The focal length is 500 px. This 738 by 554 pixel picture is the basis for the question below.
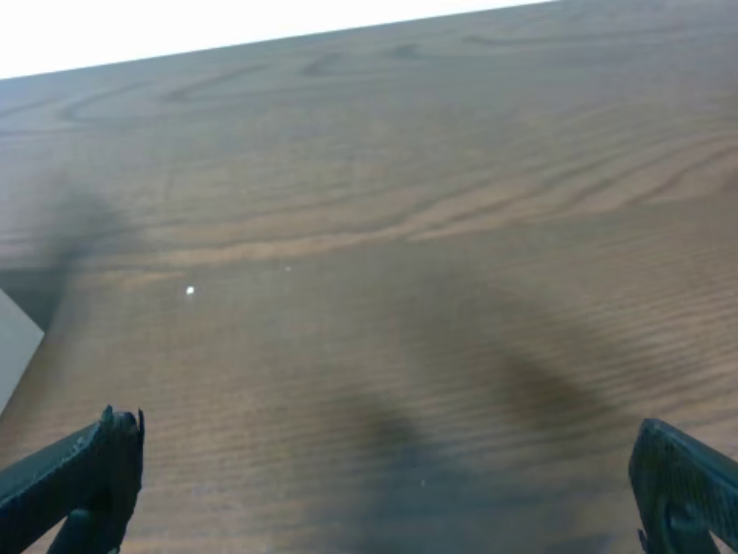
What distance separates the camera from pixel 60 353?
11.23 inches

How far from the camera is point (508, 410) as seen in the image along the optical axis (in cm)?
23.3

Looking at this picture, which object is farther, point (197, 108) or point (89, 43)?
point (89, 43)

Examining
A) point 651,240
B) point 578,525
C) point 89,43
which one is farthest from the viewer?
point 89,43

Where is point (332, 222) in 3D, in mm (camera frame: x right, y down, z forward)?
(-24, -36, 335)

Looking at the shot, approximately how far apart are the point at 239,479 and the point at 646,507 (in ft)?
0.596

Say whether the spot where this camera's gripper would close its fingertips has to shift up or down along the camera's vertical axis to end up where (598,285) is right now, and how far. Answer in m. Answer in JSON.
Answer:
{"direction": "up", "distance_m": 0.030}

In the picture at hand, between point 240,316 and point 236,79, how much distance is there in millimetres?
304

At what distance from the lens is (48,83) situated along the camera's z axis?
53.3 cm

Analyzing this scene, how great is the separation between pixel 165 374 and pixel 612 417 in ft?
0.735

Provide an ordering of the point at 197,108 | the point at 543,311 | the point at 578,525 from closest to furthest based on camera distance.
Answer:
the point at 578,525
the point at 543,311
the point at 197,108

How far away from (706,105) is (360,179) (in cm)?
27.9

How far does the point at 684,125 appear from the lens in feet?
1.201

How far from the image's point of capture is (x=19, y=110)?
49.7cm

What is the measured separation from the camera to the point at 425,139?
388 mm

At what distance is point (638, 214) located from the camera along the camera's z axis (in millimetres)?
308

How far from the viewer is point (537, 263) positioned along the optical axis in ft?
0.955

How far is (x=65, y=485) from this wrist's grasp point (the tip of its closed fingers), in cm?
5.2

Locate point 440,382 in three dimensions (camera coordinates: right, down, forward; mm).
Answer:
(36, 52, 246)

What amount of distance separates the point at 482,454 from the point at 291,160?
0.262 m

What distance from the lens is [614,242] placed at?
0.969 ft

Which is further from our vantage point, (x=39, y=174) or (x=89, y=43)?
(x=89, y=43)

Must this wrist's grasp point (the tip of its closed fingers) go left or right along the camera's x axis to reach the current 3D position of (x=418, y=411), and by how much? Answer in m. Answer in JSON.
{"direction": "right", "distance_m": 0.021}

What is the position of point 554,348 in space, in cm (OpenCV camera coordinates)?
(9.5, 3.6, 25.1)

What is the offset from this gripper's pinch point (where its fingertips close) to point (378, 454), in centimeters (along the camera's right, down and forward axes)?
(0.2, 4.6, 13.1)

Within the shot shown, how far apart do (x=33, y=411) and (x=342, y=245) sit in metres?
0.190

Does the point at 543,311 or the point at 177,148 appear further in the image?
the point at 177,148
